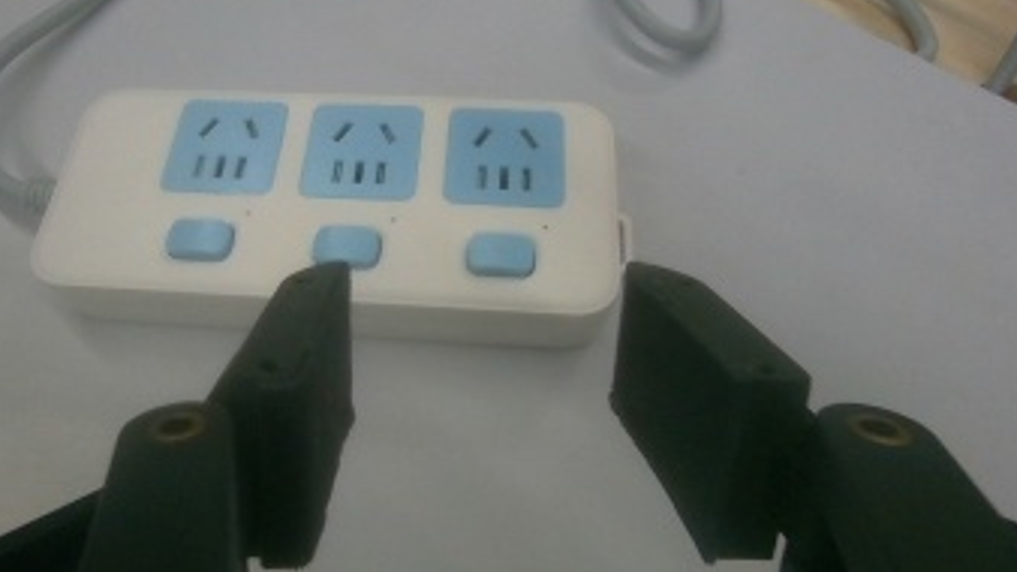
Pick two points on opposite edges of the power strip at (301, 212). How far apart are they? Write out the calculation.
Physical size ≈ 16.8 cm
Opposite edges: (51, 201), (625, 228)
Size in pixels = sqrt((625 - 51)^2 + (228 - 201)^2) = 575 px
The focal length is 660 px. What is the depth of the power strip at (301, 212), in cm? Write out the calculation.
Depth = focal length * physical size / size in pixels = 660 * 16.8 / 575 = 19.3 cm
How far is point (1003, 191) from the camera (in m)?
0.22
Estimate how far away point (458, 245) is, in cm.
18.1
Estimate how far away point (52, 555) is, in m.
0.06
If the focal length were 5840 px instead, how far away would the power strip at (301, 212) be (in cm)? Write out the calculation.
Depth = focal length * physical size / size in pixels = 5840 * 16.8 / 575 = 170.6 cm
